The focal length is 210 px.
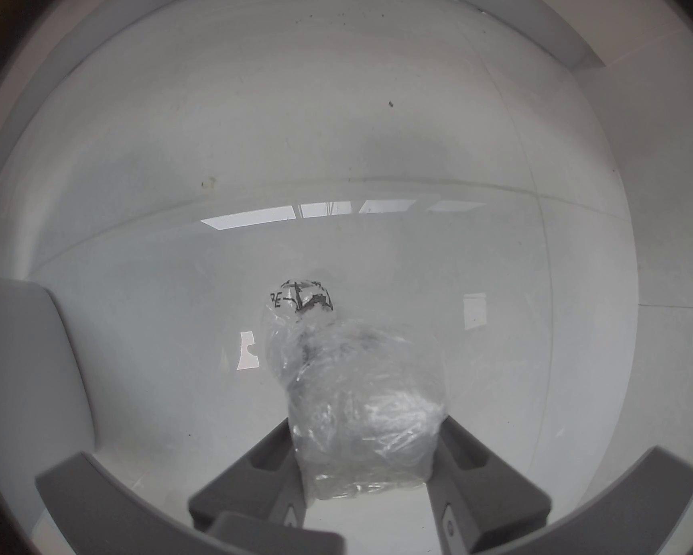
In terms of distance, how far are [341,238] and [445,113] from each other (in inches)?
5.68

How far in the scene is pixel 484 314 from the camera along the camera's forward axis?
13.5cm

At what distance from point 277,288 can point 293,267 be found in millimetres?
15

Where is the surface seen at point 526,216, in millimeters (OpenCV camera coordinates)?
(160, -57, 145)

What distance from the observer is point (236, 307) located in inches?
4.58

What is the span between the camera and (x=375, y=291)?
0.419ft

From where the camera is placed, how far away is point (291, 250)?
0.398 feet

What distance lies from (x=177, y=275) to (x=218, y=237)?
37mm

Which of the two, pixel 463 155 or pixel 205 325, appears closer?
pixel 205 325

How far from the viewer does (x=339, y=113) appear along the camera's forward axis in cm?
12.7

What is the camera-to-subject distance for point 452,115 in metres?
0.139

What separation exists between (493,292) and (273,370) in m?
0.166

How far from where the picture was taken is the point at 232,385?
0.113 metres

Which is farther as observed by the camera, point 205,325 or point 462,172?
point 462,172

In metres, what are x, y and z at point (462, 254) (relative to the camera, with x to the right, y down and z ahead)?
(0.082, -0.017, 0.135)

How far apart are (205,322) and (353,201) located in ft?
0.386

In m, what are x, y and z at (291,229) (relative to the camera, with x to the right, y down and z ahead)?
(-0.033, -0.028, 0.121)

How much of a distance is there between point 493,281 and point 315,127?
0.558 ft

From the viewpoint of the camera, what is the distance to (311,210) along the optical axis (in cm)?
12.3

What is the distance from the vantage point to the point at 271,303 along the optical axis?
11.8 centimetres
